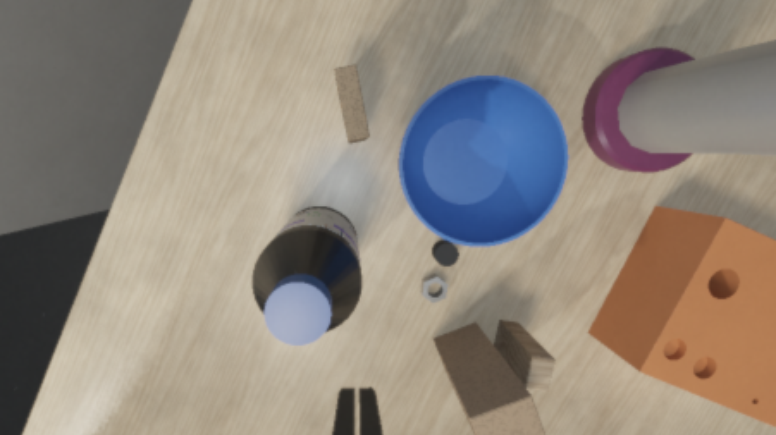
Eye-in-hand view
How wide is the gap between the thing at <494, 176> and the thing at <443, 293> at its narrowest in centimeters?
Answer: 4.3
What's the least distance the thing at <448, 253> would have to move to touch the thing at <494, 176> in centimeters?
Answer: 1.6
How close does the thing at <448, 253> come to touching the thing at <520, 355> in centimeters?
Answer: 6.7
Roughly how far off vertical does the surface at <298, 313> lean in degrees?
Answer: 90
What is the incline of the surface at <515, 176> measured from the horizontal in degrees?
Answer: 50
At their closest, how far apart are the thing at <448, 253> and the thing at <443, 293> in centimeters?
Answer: 1.0
